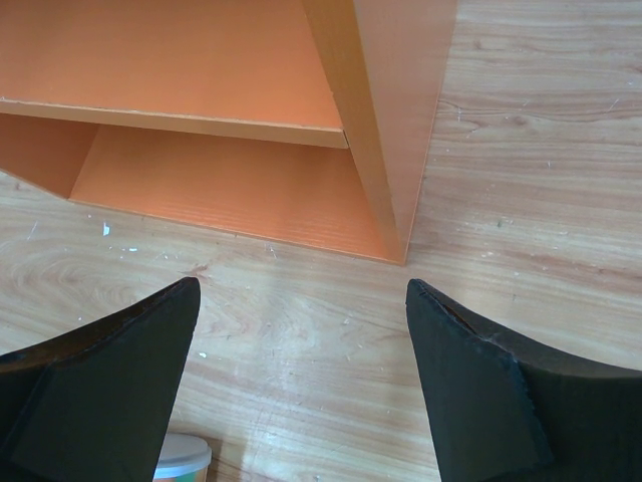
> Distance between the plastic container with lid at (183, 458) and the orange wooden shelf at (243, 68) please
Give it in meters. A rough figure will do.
0.24
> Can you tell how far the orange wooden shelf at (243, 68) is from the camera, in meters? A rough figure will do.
0.15
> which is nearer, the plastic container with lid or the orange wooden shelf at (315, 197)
plastic container with lid
